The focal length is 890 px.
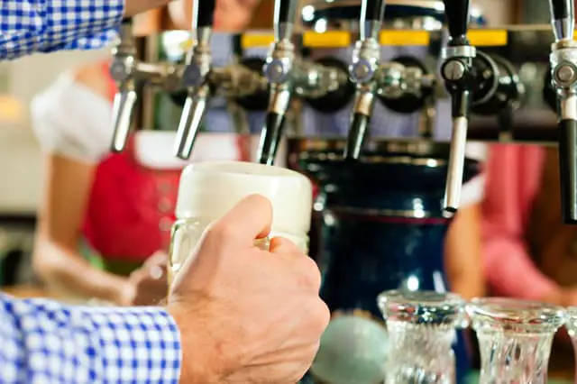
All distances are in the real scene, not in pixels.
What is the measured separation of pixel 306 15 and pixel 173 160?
42.7 inches

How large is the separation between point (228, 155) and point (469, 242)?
1.86 ft

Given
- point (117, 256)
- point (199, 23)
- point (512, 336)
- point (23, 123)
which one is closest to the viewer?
point (512, 336)

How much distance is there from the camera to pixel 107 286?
6.10 ft

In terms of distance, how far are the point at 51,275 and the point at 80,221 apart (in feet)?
0.53

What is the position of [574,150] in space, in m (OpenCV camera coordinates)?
(0.21, -0.03, 0.66)

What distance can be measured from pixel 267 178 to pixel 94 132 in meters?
1.40

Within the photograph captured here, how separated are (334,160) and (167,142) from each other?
121cm

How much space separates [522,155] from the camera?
235 centimetres

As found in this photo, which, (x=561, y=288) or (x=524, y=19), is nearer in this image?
(x=561, y=288)

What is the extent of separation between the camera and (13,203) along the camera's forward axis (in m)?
4.75

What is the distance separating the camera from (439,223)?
0.88m

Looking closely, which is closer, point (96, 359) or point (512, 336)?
point (96, 359)

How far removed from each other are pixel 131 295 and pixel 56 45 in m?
0.31

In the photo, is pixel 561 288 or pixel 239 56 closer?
pixel 239 56

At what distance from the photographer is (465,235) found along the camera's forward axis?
180 centimetres

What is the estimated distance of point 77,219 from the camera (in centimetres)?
208

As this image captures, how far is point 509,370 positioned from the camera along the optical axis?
67 cm

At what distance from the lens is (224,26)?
4.30 ft

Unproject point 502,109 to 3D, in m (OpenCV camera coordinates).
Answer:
(0.20, -0.08, 0.81)

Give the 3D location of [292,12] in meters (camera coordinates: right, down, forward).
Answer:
(0.00, -0.16, 0.78)

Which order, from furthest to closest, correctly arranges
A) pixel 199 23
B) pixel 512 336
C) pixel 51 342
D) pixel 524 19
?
pixel 524 19, pixel 199 23, pixel 512 336, pixel 51 342

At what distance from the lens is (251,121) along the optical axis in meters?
0.94
